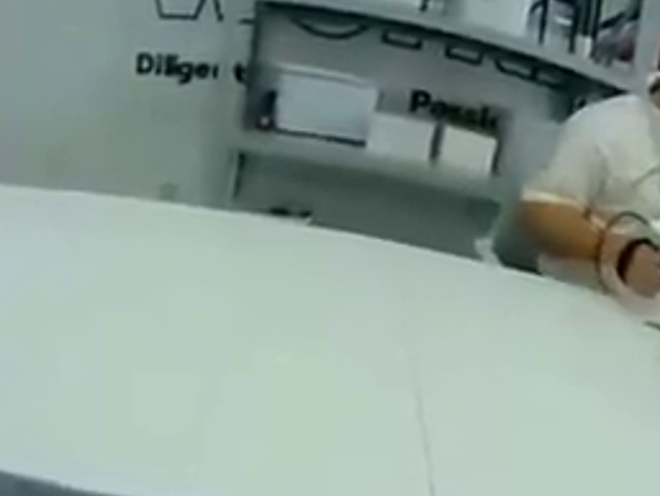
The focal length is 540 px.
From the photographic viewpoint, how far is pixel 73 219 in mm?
776

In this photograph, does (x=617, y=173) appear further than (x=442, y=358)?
Yes

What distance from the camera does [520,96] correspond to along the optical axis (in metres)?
2.44

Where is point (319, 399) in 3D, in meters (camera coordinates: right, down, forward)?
(-0.007, 0.131, 0.460)

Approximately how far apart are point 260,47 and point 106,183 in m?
1.02

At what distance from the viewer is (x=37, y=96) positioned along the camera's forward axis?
93.78 inches

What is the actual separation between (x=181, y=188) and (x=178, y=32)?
779 millimetres

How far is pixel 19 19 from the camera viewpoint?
7.333ft

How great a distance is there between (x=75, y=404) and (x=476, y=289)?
0.60 meters

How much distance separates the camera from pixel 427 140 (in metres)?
2.10

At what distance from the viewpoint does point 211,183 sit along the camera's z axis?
2581 millimetres

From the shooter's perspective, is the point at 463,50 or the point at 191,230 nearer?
the point at 191,230

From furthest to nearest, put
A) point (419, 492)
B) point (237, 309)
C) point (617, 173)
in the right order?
point (617, 173) → point (237, 309) → point (419, 492)

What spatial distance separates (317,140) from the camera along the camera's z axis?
2.11 metres

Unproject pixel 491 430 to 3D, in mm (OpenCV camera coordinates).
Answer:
(153, 160, 464)

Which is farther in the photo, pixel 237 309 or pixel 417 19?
pixel 417 19

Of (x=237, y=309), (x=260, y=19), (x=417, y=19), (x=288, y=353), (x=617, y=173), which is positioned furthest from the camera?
(x=260, y=19)

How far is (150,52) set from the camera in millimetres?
2391

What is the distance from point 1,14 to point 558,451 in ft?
9.48

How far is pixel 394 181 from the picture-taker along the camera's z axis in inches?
97.85

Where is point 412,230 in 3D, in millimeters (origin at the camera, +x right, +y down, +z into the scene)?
(391, -90, 2567)

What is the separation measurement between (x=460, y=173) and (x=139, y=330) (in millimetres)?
1788

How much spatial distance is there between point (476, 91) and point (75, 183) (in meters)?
2.01
